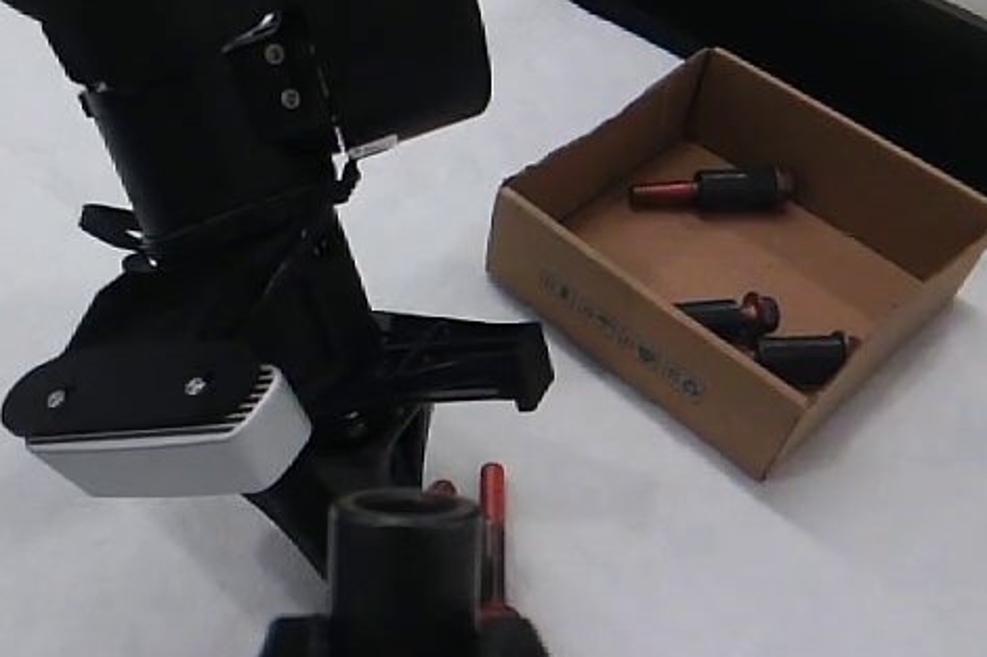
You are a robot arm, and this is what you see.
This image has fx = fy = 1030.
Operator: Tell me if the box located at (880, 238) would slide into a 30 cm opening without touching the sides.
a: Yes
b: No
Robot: a: Yes
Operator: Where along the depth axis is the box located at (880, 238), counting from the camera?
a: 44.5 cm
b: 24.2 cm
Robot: a: 44.5 cm
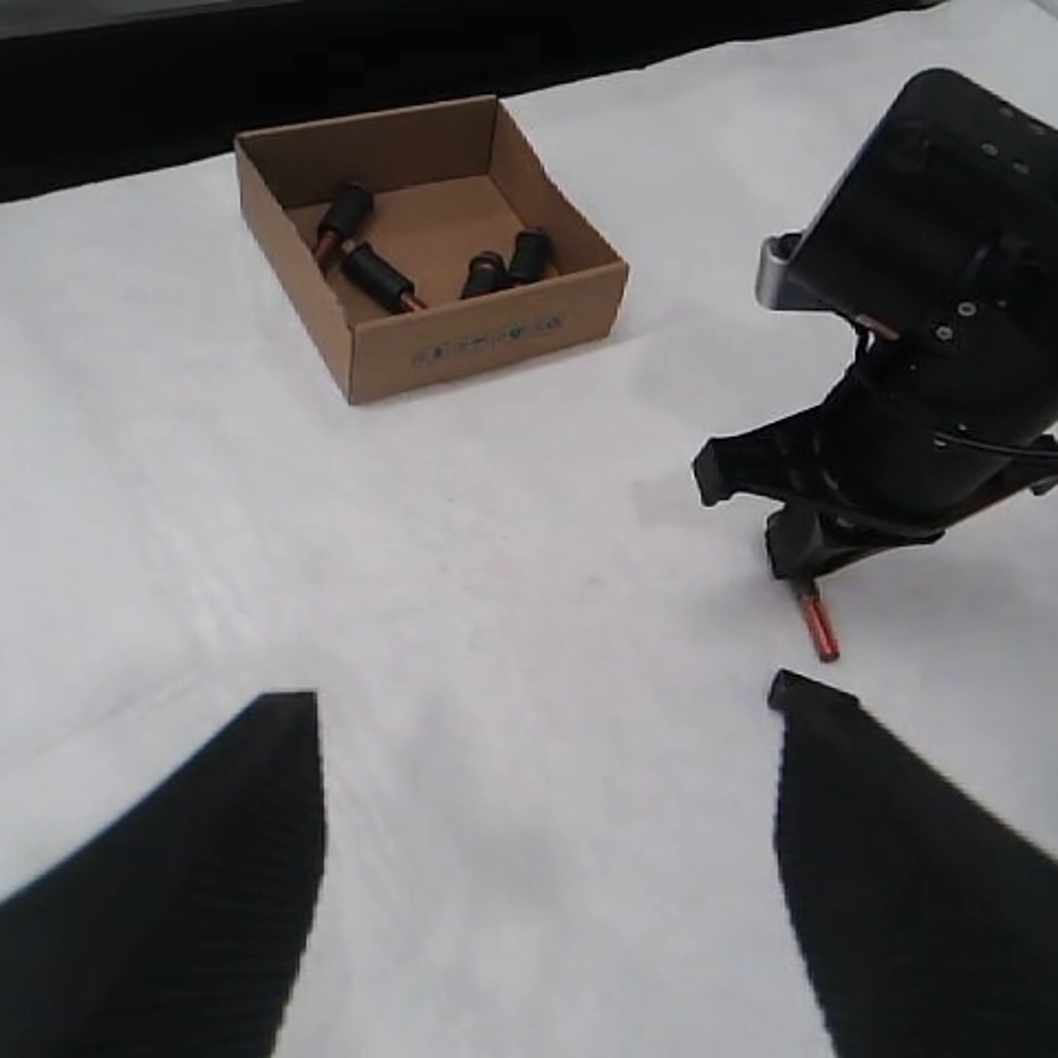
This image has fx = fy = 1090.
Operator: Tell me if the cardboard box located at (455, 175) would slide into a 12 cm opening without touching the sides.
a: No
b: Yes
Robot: a: No
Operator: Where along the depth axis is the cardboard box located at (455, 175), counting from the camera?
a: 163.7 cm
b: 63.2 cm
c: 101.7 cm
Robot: b: 63.2 cm
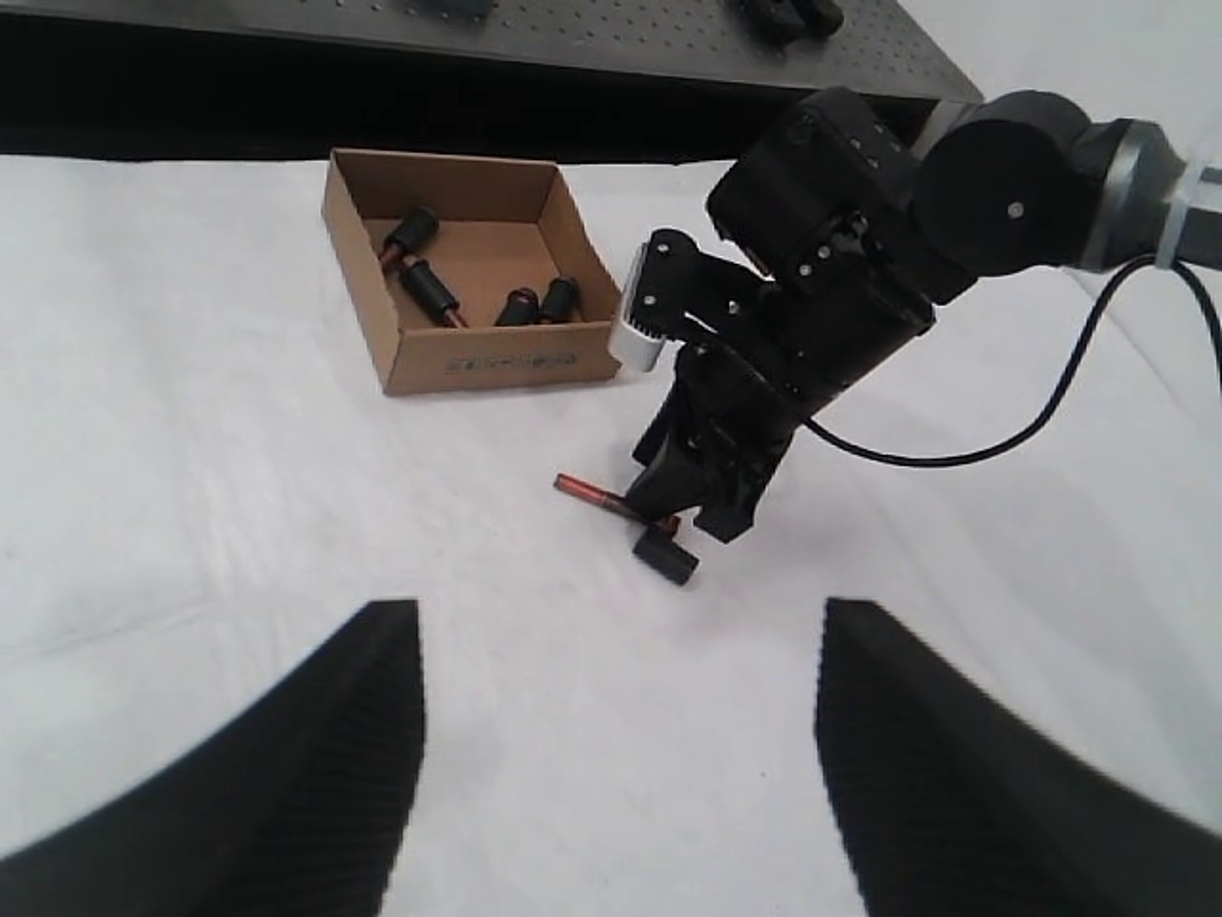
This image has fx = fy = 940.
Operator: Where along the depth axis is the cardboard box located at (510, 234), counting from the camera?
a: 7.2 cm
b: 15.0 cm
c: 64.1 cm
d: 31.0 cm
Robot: c: 64.1 cm
